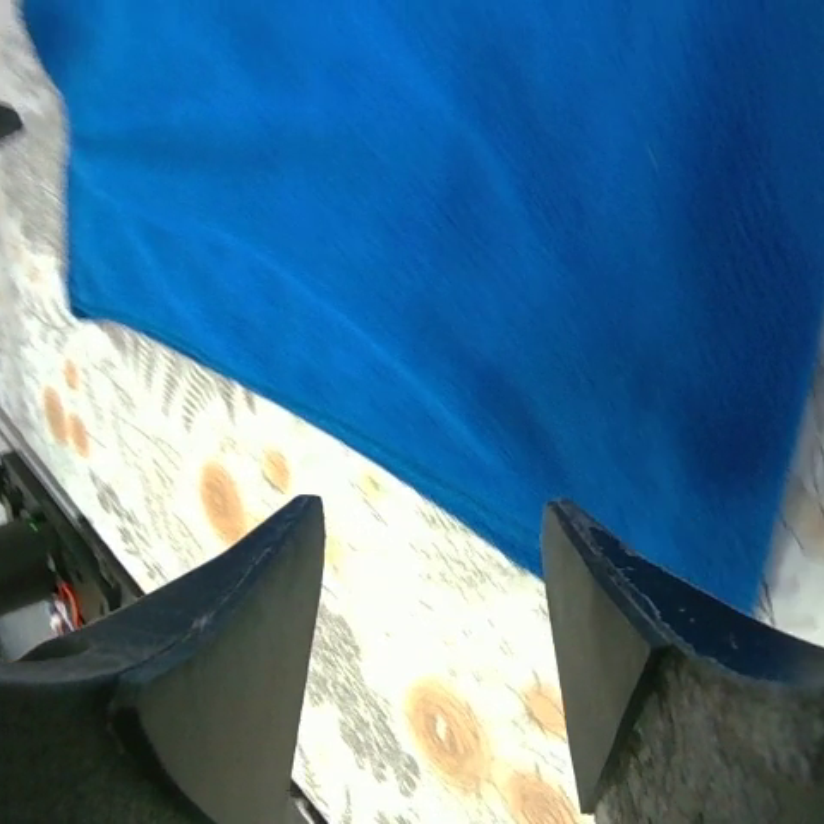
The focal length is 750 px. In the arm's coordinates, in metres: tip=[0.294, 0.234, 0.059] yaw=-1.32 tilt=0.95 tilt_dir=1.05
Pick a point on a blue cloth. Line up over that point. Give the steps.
Blue cloth: at (462, 213)
Spot straight below the gripper: (569, 455)
Offset right in the image ≈ -0.035 m
Offset up in the image ≈ 0.056 m
Image right, in the arm's axes = (cos(yaw), sin(yaw)) = (cos(-1.32), sin(-1.32)) = (0.248, -0.969)
Image up, in the arm's axes = (-sin(yaw), cos(yaw)) = (0.969, 0.248)
Move = offset right * image right + offset up * image up = -0.035 * (0.248, -0.969) + 0.056 * (0.969, 0.248) = (0.046, 0.048) m
Target = tip + move = (0.294, 0.234) + (0.046, 0.048) = (0.340, 0.282) m
Distance to move = sqrt(0.046^2 + 0.048^2) = 0.066 m
Lined up before moving (within 0.02 m)? 0.066 >= 0.02, so no
